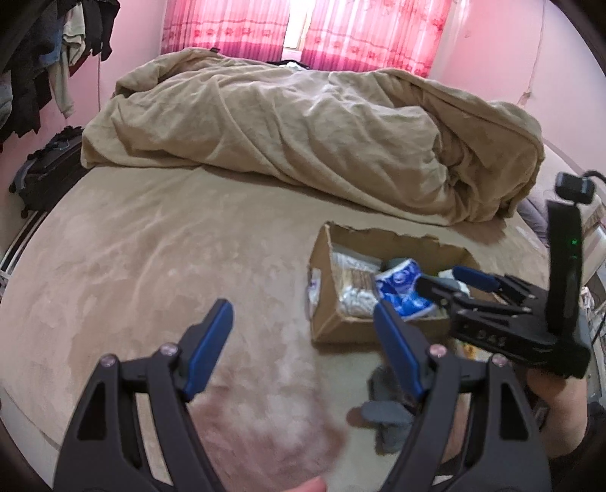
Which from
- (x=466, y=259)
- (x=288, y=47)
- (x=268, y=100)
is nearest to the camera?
(x=466, y=259)

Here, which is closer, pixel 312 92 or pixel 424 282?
pixel 424 282

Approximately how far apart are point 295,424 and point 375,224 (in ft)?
1.129

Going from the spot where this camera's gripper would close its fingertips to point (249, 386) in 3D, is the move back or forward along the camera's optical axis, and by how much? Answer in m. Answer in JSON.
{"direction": "forward", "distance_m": 0.052}

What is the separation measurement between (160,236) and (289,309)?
20.1 centimetres

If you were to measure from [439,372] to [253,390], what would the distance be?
17.6 cm

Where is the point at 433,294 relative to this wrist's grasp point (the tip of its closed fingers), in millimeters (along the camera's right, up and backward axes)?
(107, -5, -33)

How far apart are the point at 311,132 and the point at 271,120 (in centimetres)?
7.4

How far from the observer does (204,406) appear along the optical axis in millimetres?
160

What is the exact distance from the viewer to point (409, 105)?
45.5cm

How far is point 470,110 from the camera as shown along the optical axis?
1.047ft

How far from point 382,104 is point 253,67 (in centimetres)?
36.4

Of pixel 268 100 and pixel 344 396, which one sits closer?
pixel 344 396

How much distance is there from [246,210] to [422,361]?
330 mm

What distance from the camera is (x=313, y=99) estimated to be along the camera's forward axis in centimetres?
40.1

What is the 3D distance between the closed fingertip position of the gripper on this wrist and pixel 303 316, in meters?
0.126

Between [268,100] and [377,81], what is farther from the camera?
[377,81]

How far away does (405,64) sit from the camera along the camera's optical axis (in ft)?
6.215

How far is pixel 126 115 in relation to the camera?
0.335 m

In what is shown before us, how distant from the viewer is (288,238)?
335 millimetres

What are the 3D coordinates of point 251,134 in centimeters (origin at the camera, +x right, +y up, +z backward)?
(-8.7, 19.5, -37.0)

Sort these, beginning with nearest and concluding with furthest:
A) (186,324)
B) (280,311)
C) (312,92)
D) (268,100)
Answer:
(186,324) → (280,311) → (268,100) → (312,92)

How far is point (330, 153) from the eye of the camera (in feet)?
1.262

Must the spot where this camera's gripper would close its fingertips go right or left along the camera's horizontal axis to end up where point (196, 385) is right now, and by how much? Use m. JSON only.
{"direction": "left", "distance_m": 0.038}

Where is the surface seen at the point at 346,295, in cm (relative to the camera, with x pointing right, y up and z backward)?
(4.6, -5.1, -22.9)

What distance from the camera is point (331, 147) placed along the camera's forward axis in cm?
38.0

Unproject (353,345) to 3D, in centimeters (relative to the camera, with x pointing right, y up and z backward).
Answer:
(5.6, -10.9, -23.1)
